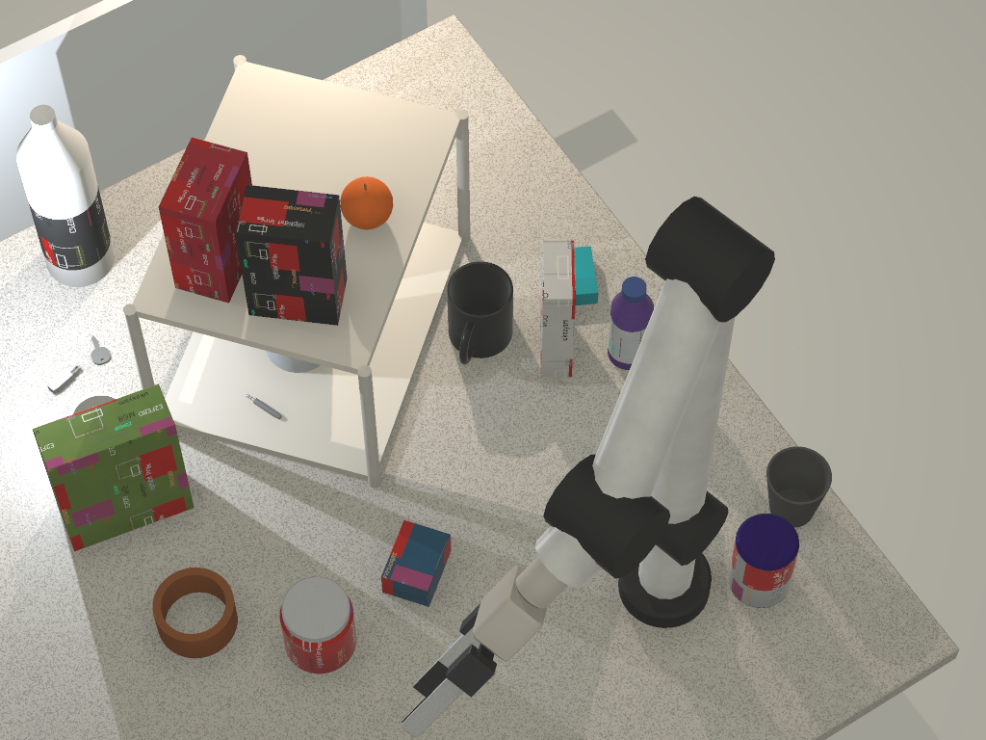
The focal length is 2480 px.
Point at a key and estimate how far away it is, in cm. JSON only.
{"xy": [99, 354], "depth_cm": 312.5}
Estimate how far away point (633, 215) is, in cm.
396.7
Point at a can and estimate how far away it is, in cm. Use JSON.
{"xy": [764, 560], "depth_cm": 286.1}
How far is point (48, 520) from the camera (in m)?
3.010
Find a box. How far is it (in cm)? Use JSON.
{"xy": [205, 219], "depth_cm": 270.7}
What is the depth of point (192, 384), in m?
3.092
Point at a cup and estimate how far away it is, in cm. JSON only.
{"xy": [797, 484], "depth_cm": 301.9}
